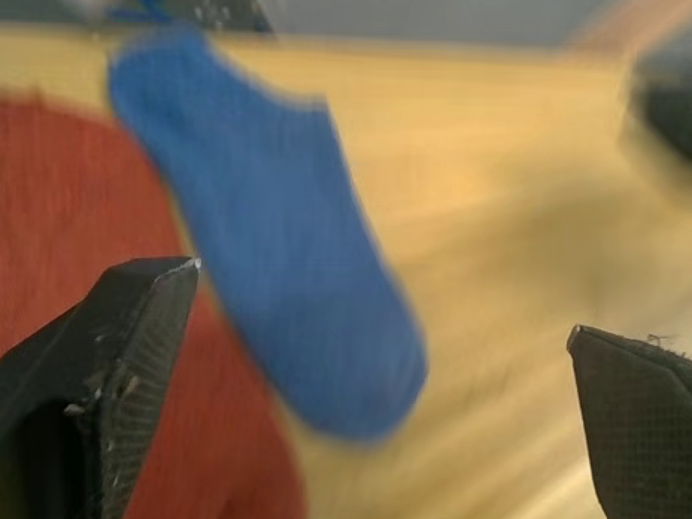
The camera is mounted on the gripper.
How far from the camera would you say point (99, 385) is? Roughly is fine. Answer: 6 cm
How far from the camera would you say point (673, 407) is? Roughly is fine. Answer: 8 cm
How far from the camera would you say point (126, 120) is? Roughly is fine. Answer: 20 cm
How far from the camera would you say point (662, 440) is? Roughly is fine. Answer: 8 cm
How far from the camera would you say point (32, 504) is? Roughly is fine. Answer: 6 cm
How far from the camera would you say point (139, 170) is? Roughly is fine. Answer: 19 cm
